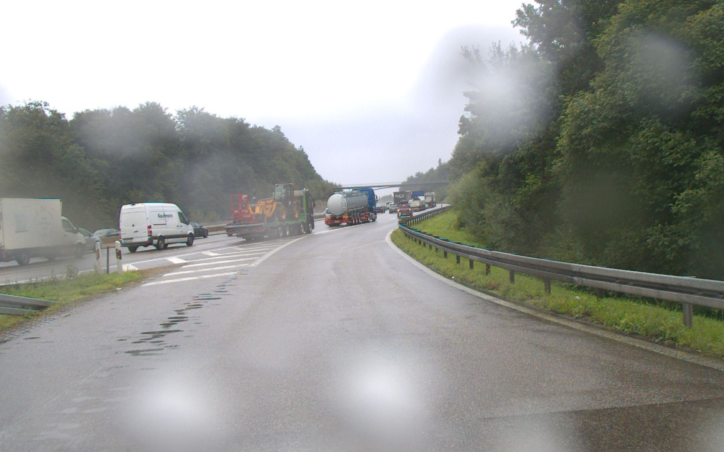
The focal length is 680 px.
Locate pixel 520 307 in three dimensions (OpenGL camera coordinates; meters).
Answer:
(2.66, -1.31, -11.41)

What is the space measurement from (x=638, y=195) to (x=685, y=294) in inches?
301

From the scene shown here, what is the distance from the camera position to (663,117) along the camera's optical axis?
1476 centimetres

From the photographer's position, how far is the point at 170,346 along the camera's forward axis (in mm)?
8585

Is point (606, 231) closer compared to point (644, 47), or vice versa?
point (644, 47)

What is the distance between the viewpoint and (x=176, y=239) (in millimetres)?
40953

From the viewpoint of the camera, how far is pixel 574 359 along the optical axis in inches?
284

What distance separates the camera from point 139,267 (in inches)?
928

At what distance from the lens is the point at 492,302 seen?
477 inches

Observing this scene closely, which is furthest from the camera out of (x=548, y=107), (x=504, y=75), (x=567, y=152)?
(x=504, y=75)

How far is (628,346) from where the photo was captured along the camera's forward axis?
8.48 m

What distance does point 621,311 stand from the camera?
9272mm

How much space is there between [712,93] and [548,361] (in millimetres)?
7431

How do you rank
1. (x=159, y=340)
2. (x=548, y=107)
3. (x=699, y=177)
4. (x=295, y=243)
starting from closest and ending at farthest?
(x=159, y=340)
(x=699, y=177)
(x=548, y=107)
(x=295, y=243)

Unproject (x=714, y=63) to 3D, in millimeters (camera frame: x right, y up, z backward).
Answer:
(6214, 2729, -11899)

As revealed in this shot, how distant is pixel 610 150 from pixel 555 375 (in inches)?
339

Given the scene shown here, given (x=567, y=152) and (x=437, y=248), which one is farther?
(x=437, y=248)

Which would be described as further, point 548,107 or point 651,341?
point 548,107

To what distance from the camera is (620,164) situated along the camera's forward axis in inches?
616

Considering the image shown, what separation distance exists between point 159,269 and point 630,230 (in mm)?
14609

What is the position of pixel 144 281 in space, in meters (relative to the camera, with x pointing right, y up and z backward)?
(-5.72, -1.39, -18.01)

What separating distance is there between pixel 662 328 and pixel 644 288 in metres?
0.80

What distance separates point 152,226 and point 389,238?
13.5 meters
